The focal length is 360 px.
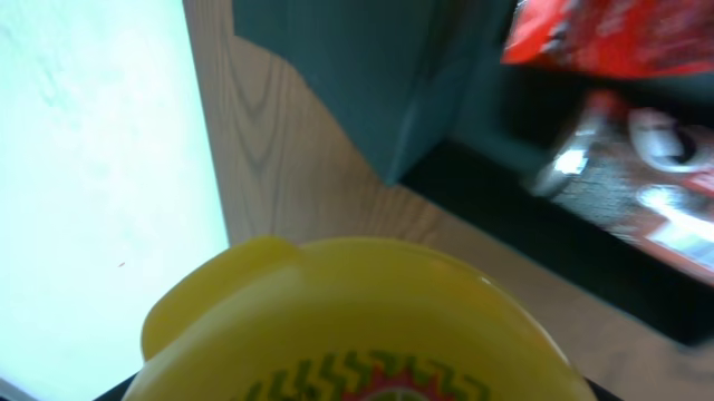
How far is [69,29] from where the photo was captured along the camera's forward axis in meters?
0.343

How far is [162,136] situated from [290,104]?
0.706 ft

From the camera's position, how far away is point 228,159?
20.36 inches

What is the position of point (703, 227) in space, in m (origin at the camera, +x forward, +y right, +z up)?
(0.154, 0.150, -0.013)

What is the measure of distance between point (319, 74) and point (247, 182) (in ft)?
0.909

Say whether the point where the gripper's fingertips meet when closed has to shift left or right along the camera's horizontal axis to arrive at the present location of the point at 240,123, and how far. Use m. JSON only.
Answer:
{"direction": "left", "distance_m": 0.140}

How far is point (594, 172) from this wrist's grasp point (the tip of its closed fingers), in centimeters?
14.1

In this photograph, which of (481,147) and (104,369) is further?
(104,369)

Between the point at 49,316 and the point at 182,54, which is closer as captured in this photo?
the point at 182,54

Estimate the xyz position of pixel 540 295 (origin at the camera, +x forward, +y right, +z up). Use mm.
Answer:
(318, 165, -86)

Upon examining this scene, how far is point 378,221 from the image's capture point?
1.293 ft

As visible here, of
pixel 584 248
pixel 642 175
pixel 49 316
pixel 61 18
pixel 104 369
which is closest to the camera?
pixel 642 175

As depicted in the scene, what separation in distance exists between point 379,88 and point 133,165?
397mm

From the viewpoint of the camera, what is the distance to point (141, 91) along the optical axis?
1.393 feet

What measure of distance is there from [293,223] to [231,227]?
19.4 centimetres

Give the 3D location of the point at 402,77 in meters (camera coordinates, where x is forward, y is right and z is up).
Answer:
(0.197, 0.026, 0.066)

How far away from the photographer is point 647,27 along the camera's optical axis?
0.507 feet

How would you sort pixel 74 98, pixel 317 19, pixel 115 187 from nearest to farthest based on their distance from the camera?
1. pixel 317 19
2. pixel 74 98
3. pixel 115 187

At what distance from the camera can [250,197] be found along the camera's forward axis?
0.539 metres

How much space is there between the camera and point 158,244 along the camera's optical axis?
0.575 meters

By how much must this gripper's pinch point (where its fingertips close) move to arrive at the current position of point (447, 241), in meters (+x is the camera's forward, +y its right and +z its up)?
(0.255, 0.091, -0.006)

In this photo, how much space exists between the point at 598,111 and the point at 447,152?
0.114 meters

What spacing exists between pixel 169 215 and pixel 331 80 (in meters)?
0.414

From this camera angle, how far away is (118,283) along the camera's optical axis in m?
0.559

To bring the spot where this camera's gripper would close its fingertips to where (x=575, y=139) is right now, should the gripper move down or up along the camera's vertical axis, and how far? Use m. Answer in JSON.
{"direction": "up", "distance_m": 0.062}

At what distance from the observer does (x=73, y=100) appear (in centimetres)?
37.9
